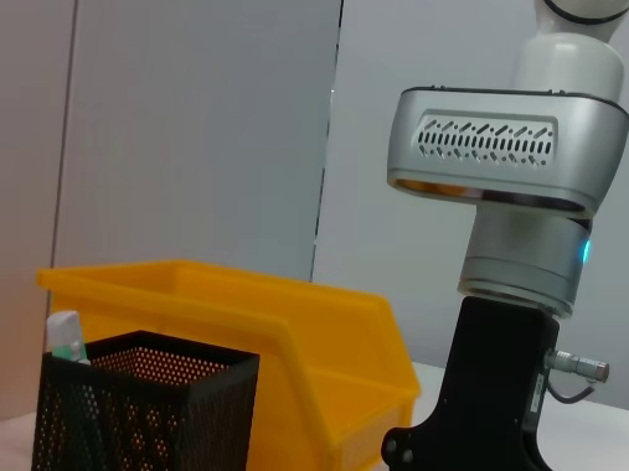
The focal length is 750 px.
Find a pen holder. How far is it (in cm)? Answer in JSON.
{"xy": [138, 436], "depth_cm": 31.9}
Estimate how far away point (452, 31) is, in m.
0.92
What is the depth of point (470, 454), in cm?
33.9
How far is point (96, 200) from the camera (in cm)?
60.1
